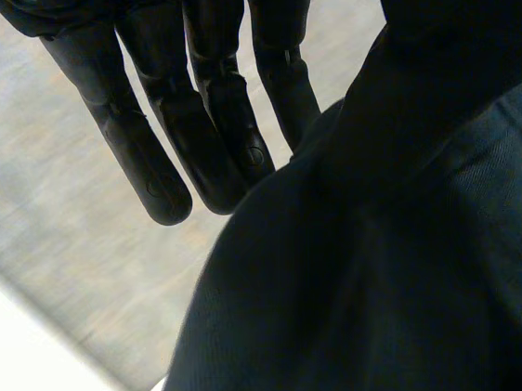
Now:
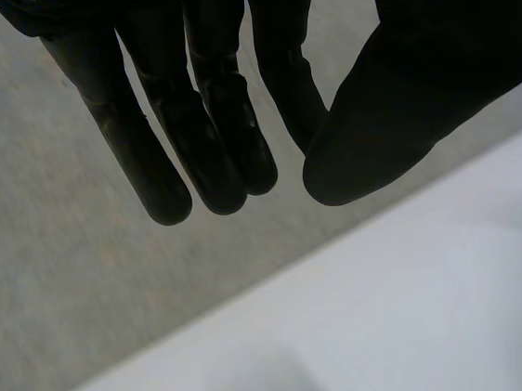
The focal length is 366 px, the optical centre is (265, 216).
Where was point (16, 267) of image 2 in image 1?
[121, 260]
